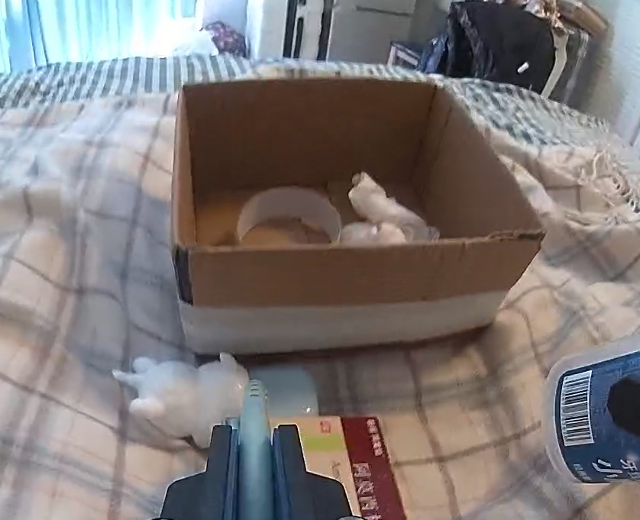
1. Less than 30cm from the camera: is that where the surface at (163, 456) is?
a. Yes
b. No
a
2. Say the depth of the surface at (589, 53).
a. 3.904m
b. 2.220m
b
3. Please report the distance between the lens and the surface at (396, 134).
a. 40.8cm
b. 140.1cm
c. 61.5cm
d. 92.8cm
a
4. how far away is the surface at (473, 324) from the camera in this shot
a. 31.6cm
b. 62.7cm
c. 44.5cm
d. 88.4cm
a
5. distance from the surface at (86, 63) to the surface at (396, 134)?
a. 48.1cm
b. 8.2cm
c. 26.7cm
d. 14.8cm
a
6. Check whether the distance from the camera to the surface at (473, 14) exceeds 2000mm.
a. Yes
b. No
b
